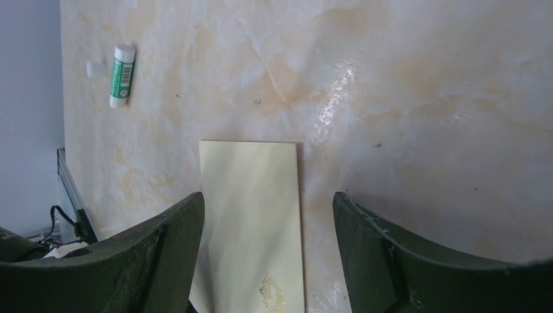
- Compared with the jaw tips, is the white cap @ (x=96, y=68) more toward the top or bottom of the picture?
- top
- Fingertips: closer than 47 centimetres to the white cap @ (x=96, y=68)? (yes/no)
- yes
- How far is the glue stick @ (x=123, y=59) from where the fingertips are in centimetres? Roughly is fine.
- approximately 26 centimetres
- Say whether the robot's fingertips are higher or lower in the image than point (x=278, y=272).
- higher
